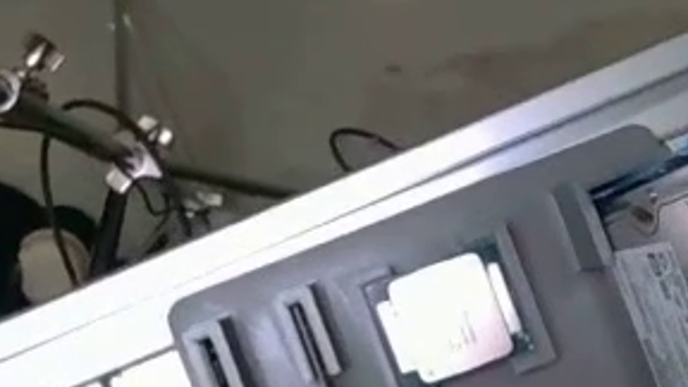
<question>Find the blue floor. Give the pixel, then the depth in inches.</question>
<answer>No blue floor in this image</answer>
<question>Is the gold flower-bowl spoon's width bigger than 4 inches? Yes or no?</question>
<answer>Gold flower-bowl spoon not found</answer>
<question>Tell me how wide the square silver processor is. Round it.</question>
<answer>Around 2 inches</answer>
